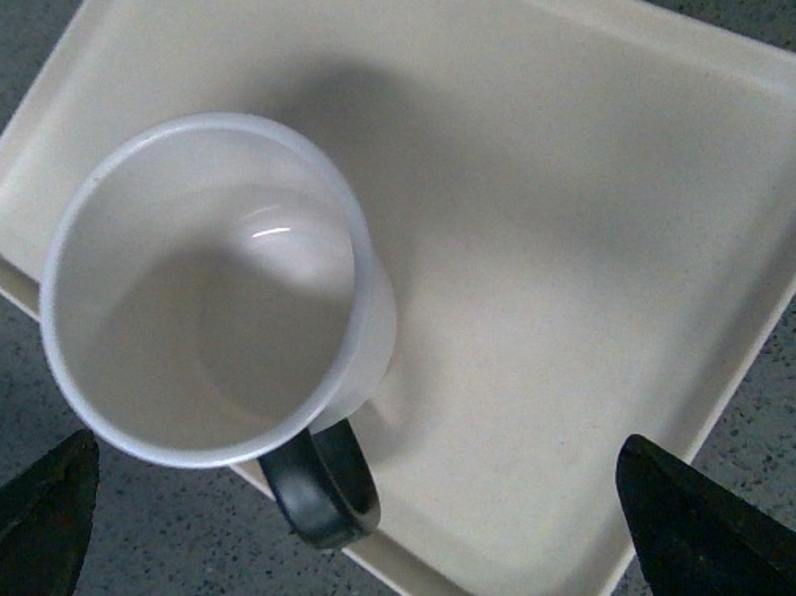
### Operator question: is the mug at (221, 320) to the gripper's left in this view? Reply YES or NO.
YES

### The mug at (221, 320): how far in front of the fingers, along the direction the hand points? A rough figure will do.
approximately 0.14 m

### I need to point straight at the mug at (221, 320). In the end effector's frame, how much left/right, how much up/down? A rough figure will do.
left: 0.04 m; down: 0.06 m

